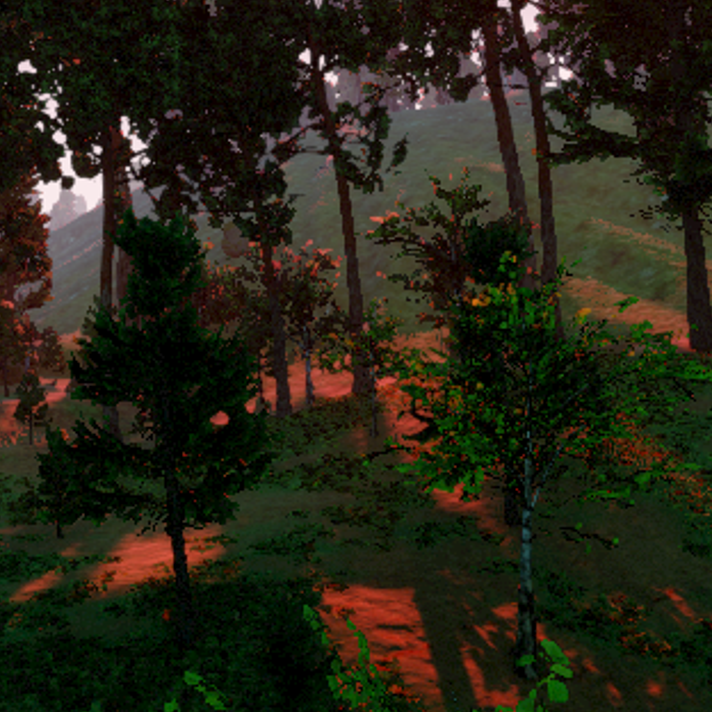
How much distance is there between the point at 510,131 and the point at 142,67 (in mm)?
21497

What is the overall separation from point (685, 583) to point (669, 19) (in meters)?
24.7

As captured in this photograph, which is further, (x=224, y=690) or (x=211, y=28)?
(x=211, y=28)

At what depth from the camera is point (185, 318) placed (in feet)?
44.7

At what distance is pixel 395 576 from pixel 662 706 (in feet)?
21.0

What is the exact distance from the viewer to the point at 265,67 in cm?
3392

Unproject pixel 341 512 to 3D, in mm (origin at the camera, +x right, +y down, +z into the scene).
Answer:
(-611, 4884, 23766)

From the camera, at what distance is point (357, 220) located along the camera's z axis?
69.4 m

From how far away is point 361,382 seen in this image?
39.4 meters

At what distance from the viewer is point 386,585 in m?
18.4

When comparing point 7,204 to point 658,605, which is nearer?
point 658,605

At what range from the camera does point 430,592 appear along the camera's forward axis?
1809 centimetres

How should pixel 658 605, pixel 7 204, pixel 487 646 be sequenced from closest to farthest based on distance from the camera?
1. pixel 487 646
2. pixel 658 605
3. pixel 7 204

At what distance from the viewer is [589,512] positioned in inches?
909

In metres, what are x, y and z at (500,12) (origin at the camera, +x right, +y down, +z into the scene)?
(6.89, -16.79, 35.39)

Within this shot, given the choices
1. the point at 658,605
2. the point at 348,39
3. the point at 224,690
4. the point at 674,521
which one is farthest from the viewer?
the point at 348,39

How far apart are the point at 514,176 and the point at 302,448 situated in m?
20.9

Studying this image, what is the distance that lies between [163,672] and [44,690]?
2.31 m

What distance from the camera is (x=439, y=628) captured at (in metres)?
16.2

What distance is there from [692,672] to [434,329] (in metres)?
33.7

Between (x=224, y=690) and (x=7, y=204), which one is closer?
(x=224, y=690)

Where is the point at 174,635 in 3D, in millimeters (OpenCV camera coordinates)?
(-3891, 5825, 15487)

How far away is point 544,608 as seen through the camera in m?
17.9
